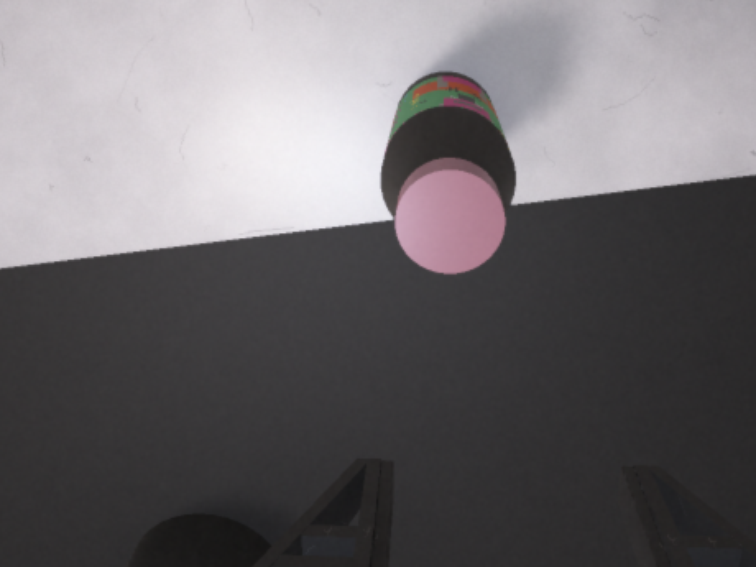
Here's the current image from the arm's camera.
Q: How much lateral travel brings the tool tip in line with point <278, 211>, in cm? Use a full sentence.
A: The side offset from the fingertips to point <278, 211> works out to 8 cm left.
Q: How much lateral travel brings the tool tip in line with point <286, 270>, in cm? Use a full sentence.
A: The side offset from the fingertips to point <286, 270> works out to 8 cm left.
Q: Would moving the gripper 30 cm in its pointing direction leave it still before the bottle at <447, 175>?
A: no
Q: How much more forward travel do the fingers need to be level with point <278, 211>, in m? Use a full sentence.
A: Along where the gripper points, the separation between its tips and point <278, 211> is 0.25 m.
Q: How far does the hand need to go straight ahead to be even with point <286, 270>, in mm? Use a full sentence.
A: Looking down the gripper's axis, the fingertips are behind point <286, 270> by 250 mm.
